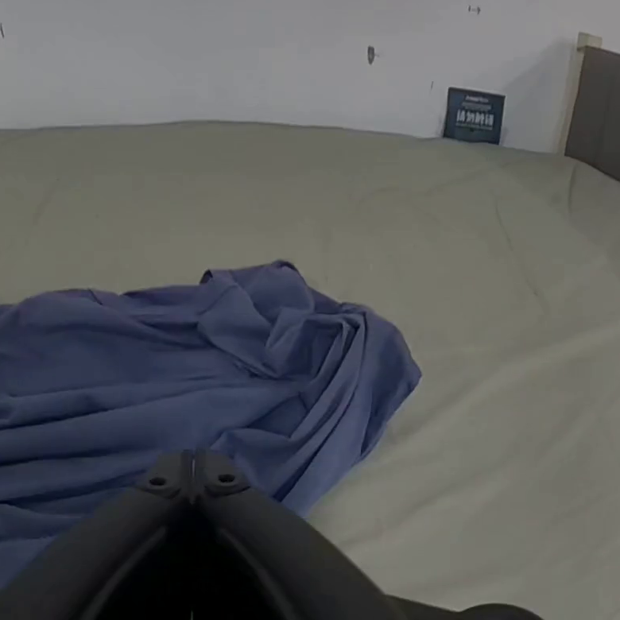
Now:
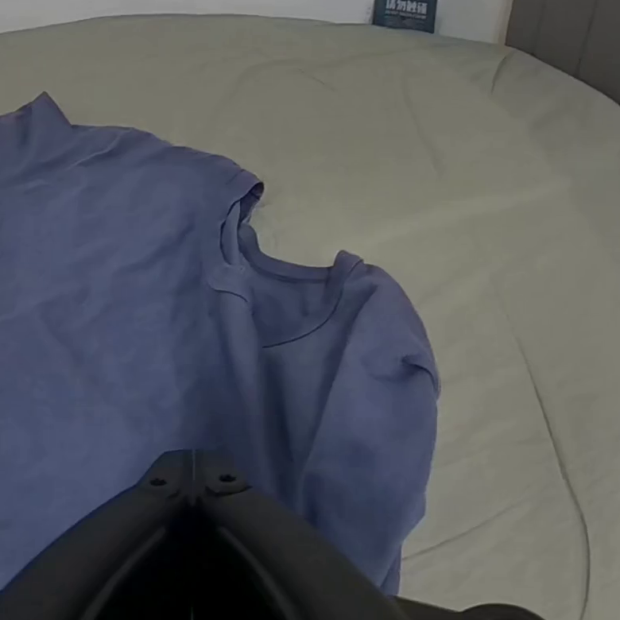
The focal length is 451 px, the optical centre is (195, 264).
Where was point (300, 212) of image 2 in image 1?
[442, 359]
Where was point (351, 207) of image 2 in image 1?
[482, 352]
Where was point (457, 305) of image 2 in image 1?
[576, 442]
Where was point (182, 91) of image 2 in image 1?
[301, 218]
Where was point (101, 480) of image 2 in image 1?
out of view
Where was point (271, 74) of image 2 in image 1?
[377, 202]
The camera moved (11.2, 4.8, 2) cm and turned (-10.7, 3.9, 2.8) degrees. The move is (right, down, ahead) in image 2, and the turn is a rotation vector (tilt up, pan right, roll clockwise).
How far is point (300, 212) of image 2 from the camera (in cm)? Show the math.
In image 1: (442, 359)
Lens distortion: too large to triangulate
Depth by eye ≈ 36.1 cm
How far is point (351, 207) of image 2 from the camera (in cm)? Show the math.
In image 1: (482, 352)
Lens distortion: too large to triangulate
Depth by eye ≈ 36.7 cm
